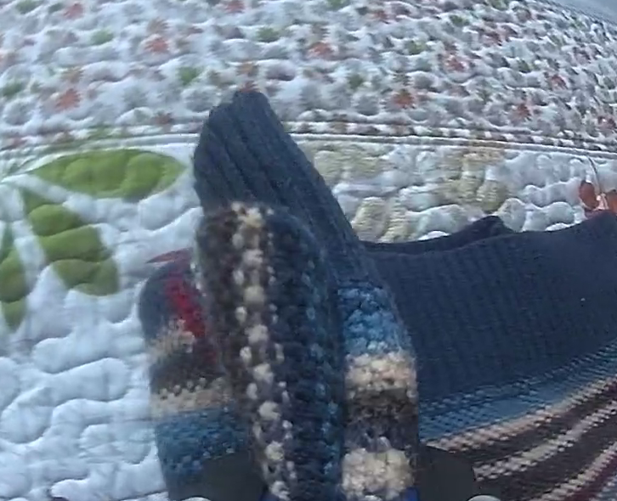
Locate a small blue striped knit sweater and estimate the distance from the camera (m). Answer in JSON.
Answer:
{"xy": [551, 343], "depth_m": 0.274}

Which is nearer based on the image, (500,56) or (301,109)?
(301,109)

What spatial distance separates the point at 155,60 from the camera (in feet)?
0.901

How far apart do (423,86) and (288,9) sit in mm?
102

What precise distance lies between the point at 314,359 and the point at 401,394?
20 millimetres

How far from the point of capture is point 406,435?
0.098 m

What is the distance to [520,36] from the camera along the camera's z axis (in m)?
0.376

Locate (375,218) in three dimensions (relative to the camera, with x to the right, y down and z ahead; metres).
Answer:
(0.037, -0.018, 0.290)

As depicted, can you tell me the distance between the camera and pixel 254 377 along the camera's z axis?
0.097 meters

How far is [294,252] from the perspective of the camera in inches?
4.20

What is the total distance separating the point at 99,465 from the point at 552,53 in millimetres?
432

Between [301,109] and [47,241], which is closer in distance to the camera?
[47,241]

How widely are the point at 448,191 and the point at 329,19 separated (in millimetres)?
137

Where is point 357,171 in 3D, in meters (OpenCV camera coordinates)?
(0.028, -0.045, 0.295)

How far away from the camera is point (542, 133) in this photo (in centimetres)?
35.4

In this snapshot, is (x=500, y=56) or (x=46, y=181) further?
(x=500, y=56)

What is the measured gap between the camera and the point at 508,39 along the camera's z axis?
371 mm

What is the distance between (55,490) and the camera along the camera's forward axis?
0.643 ft
